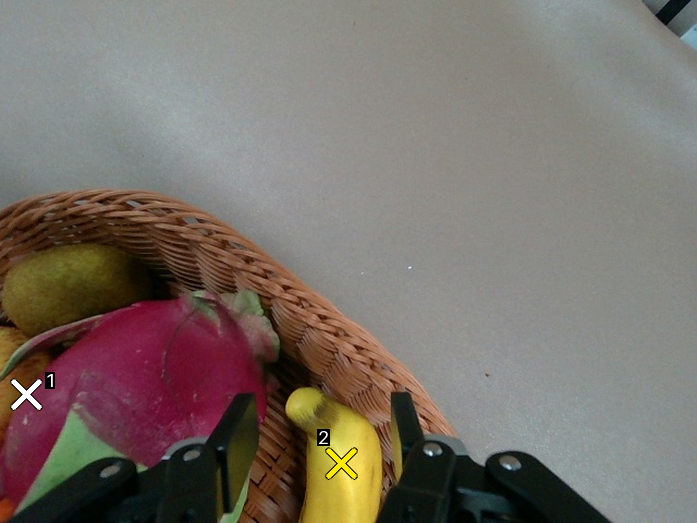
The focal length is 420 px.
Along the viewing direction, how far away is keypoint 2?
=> 0.190 m
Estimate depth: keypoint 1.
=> 0.169 m
